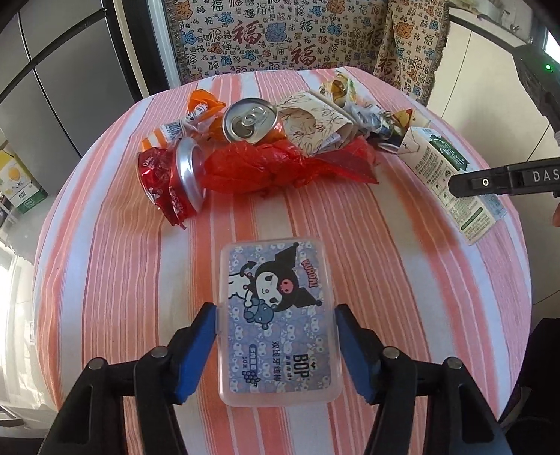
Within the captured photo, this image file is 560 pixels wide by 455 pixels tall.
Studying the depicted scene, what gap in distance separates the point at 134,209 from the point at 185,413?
0.602ft

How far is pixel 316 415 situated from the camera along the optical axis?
10.5 centimetres

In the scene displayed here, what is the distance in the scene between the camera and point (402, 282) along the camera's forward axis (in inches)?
5.92

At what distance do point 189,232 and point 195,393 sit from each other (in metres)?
0.122

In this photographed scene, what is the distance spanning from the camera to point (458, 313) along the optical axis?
0.445 ft

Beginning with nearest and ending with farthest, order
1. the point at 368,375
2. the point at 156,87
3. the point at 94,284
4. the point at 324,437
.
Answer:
1. the point at 368,375
2. the point at 324,437
3. the point at 94,284
4. the point at 156,87

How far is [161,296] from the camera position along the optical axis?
5.77 inches

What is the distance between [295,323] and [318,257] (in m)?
0.040

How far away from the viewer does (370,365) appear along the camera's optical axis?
0.064 m

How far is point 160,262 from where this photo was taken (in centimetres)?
16.1

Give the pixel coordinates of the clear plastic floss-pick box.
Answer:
(278, 322)

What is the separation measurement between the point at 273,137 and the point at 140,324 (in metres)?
0.185

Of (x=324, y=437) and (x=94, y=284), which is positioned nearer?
(x=324, y=437)

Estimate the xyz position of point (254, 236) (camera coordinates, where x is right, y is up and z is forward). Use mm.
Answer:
(-19, -6, 173)

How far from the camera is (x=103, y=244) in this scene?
17.0 centimetres

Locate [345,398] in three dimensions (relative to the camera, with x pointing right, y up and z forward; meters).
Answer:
(0.042, -0.106, 0.109)

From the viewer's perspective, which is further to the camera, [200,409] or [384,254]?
[384,254]

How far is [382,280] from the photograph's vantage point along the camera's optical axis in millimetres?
151
